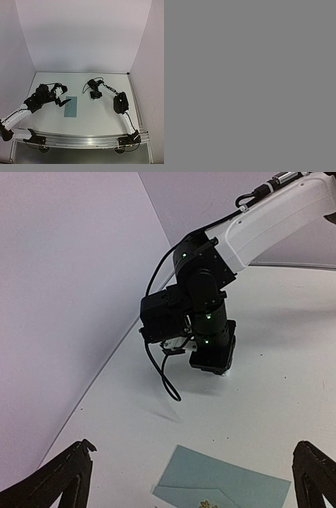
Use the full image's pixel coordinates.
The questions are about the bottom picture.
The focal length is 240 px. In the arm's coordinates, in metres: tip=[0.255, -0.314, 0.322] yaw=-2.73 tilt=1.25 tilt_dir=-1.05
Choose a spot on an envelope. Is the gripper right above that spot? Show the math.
Envelope: pixel (221, 483)
Spot straight below the gripper: (257, 505)
Error right in the image ≈ -0.056 m
Error up in the image ≈ 0.046 m
Image right, in the arm's axes = (cos(yaw), sin(yaw)) = (cos(-2.73), sin(-2.73)) = (-0.916, -0.400)
Image up, in the arm's axes = (-sin(yaw), cos(yaw)) = (0.400, -0.916)
Move = error right × image right + error up × image up = -0.056 × (-0.916, -0.400) + 0.046 × (0.400, -0.916) = (0.070, -0.020) m
Target = tip + move = (0.255, -0.314) + (0.070, -0.020) = (0.325, -0.334) m
Length of the move = √(0.070² + (-0.020)²) = 0.073 m
Lined up (within 0.02 m)? 0.073 ≥ 0.02, so no
